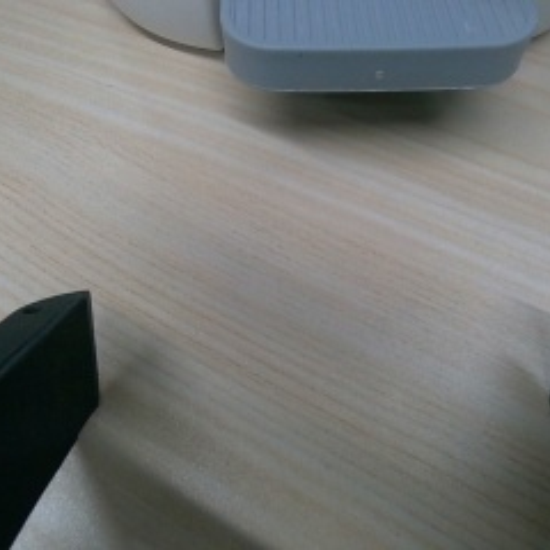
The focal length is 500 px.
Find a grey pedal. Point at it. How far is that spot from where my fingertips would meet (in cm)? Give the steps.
Where the fingertips would meet: pixel (313, 303), depth ≈ 11.2 cm
Grey pedal: pixel (374, 37), depth ≈ 10.0 cm
Forward = object depth - fingertip depth = 10.0 - 11.2 = -1.2 cm
Right of the fingertips ≈ 1.1 cm
Down from the fingertips ≈ -5.4 cm
Total distance = √(forward² + right² + down²) = √((-1.2)² + 1.1² + (-5.4)²) = 5.6 cm
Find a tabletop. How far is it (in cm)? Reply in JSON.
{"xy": [271, 285], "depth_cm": 11.1}
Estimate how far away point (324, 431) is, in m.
0.097
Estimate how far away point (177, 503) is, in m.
0.091
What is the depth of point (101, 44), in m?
0.148
